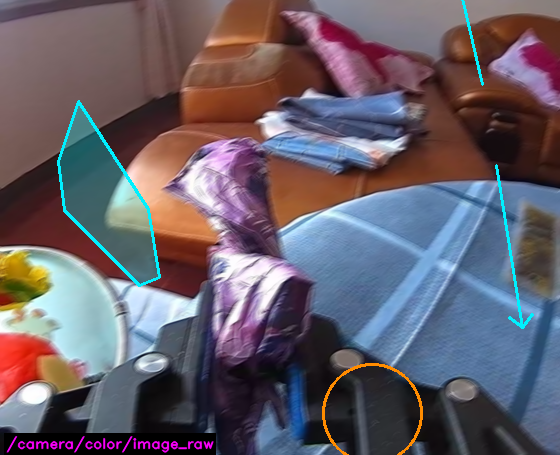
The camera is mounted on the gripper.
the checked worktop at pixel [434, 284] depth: 0.246 metres
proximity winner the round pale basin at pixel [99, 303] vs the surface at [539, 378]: the surface at [539, 378]
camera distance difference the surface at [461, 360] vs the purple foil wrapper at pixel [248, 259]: 0.096 metres
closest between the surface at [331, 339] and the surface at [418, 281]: the surface at [331, 339]
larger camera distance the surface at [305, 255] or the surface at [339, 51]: the surface at [339, 51]
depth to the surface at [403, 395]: 0.070 metres
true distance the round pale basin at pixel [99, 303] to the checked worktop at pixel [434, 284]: 0.243 metres
